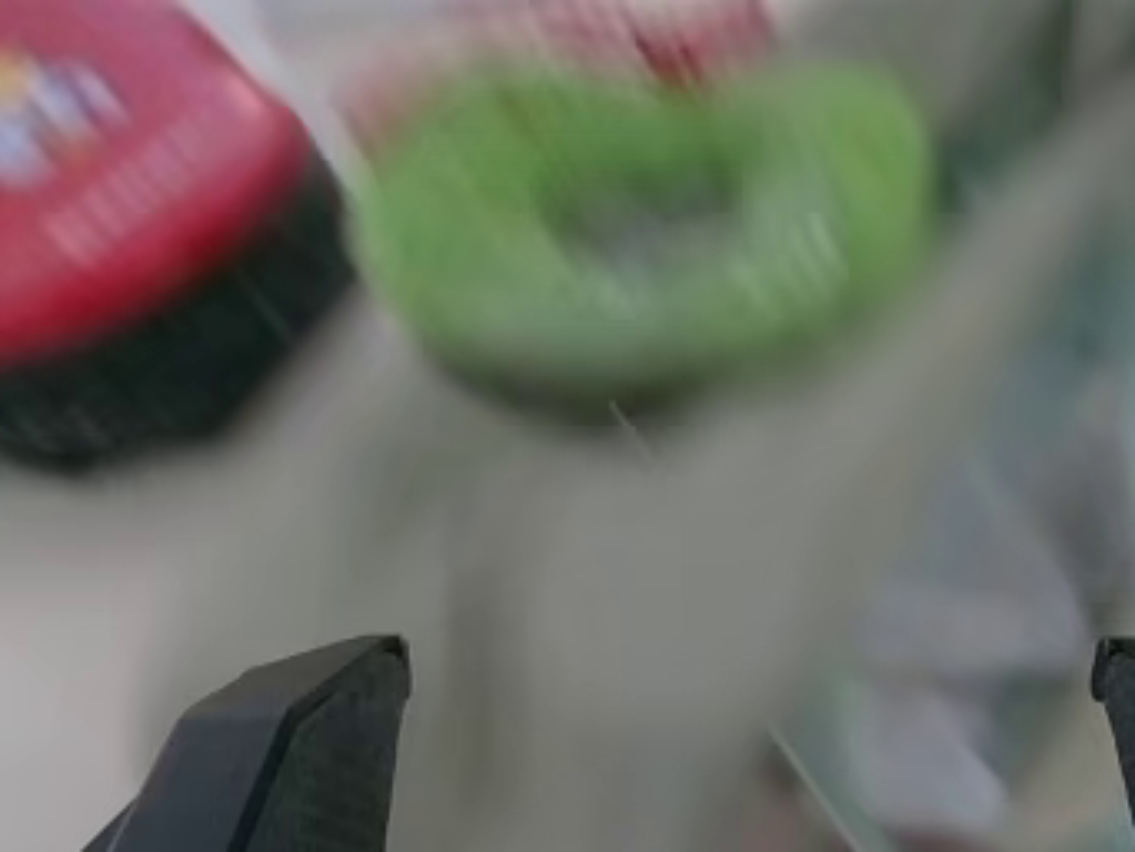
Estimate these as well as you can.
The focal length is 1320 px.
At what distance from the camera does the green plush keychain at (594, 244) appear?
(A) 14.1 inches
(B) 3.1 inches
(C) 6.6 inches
C
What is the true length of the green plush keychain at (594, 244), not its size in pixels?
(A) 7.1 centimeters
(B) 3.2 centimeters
A
